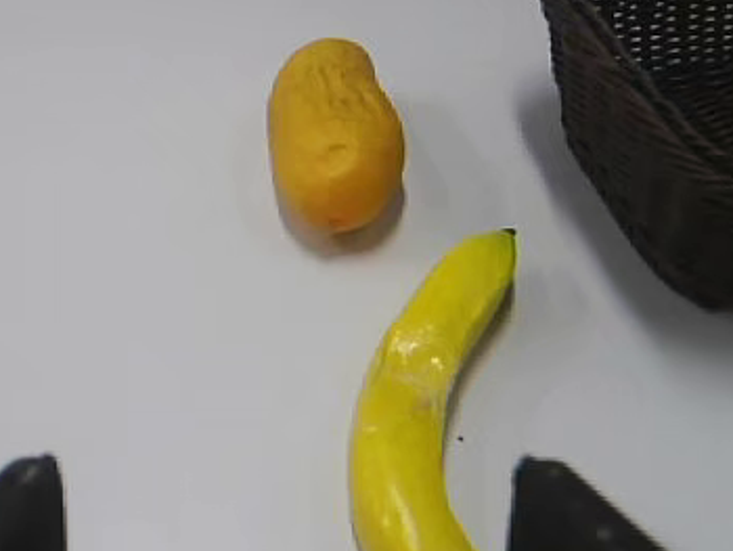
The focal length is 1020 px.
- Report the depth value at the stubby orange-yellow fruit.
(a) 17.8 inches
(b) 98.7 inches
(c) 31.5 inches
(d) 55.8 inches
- (a) 17.8 inches
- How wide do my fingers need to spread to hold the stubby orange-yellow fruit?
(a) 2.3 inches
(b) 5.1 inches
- (a) 2.3 inches
